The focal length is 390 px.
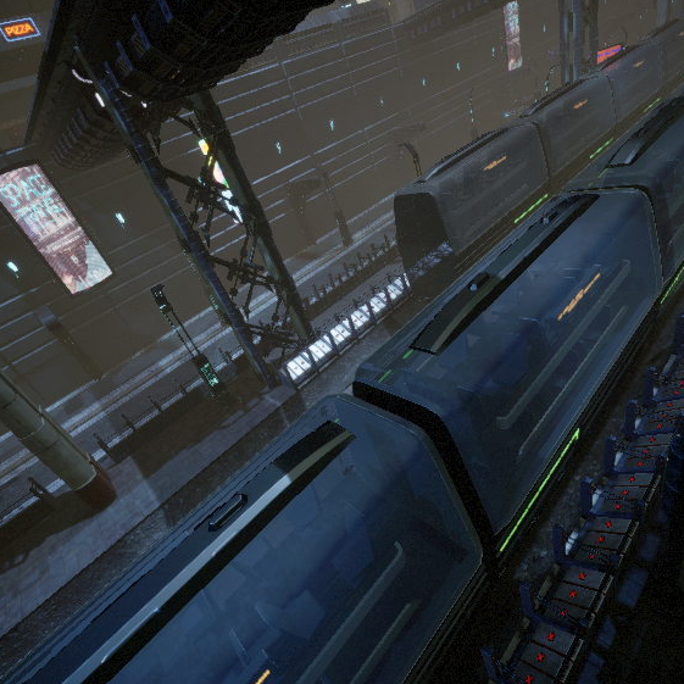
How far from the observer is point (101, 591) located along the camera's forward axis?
1128 cm

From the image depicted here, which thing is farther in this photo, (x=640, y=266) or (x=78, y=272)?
(x=78, y=272)

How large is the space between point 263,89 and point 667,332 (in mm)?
27199

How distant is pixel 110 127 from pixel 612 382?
16.6 metres

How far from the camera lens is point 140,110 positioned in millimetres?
12375

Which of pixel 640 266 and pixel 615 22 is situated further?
pixel 615 22

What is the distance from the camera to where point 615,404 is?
1120cm

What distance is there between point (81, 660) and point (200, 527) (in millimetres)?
1503

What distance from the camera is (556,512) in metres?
9.14

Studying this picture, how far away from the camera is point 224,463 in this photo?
13635mm

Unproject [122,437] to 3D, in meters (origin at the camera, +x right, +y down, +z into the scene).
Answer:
(-9.63, 4.18, 16.80)

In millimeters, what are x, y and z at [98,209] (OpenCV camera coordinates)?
(-13927, -7552, 22245)

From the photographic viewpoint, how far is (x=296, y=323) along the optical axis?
17061mm

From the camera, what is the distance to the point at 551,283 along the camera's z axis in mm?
10007

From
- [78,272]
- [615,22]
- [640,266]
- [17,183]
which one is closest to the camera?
[640,266]

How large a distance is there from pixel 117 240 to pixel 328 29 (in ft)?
73.3

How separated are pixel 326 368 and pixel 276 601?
1084cm

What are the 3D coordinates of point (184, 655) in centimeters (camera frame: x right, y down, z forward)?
(-217, 432, 520)

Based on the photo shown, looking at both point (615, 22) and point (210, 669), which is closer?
point (210, 669)

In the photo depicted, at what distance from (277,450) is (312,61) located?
28800mm

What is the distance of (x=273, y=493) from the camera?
4.63 meters

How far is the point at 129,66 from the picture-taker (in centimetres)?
887

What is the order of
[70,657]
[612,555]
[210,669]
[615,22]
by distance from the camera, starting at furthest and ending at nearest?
[615,22] → [612,555] → [210,669] → [70,657]
